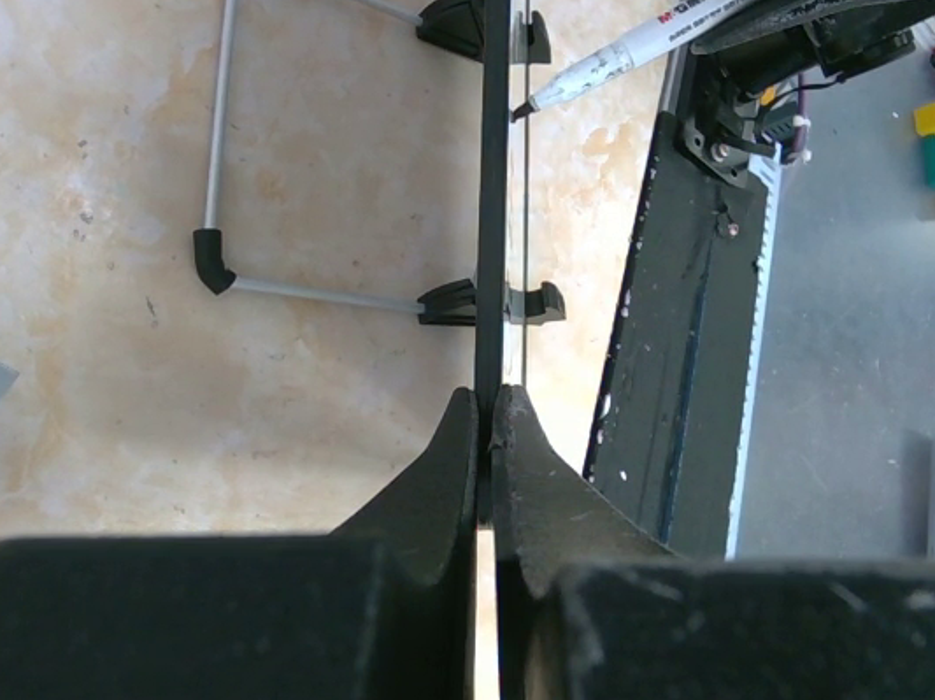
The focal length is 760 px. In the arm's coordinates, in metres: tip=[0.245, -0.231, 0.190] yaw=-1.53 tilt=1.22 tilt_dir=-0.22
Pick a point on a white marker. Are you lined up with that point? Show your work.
White marker: at (704, 7)
Spot straight below the gripper: (223, 456)
Error right in the image ~ 0.056 m
Error up in the image ~ 0.107 m
Image right, in the arm's axes = (cos(yaw), sin(yaw)) = (cos(-1.53), sin(-1.53)) = (0.041, -0.999)
Image up, in the arm's axes = (-sin(yaw), cos(yaw)) = (0.999, 0.041)
Move = error right * image right + error up * image up = 0.056 * (0.041, -0.999) + 0.107 * (0.999, 0.041) = (0.109, -0.052) m
Goal = tip + move = (0.245, -0.231) + (0.109, -0.052) = (0.354, -0.283) m
Length of the move = sqrt(0.109**2 + (-0.052)**2) = 0.121 m
Lined up (within 0.02 m)? 0.121 >= 0.02, so no
